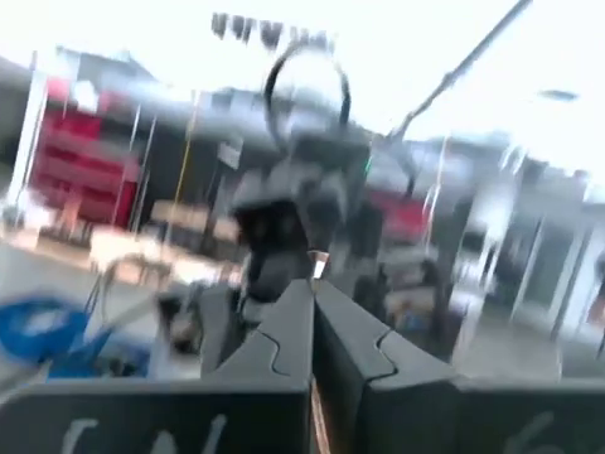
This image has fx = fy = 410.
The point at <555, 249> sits 4.6 metres from the camera.
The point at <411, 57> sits 3.6 metres from the camera.
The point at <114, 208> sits 4.7 metres from the camera.
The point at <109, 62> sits 4.8 metres from the camera.
